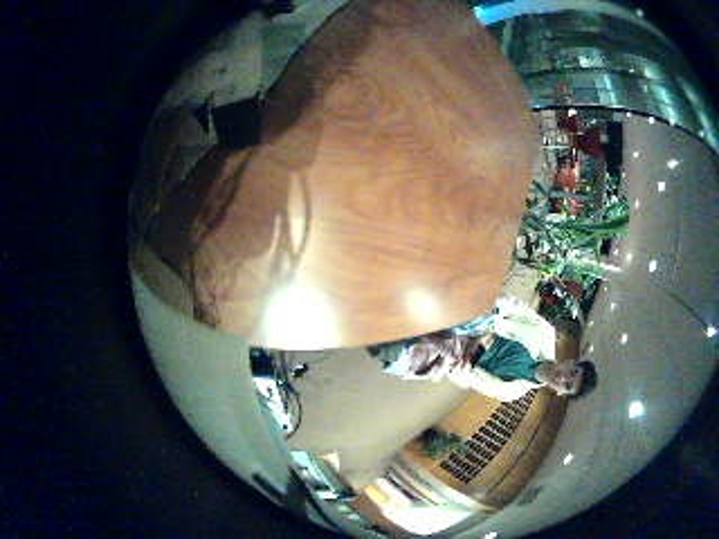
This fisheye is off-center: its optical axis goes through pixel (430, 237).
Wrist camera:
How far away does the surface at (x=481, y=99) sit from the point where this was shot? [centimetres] 22.1 centimetres
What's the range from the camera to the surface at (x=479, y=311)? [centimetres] 35.9 centimetres
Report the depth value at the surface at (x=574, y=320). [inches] 183.0 inches
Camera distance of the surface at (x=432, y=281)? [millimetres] 227 millimetres
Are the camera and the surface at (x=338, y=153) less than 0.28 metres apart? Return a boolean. True
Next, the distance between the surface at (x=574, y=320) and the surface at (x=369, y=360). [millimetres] 7144 millimetres
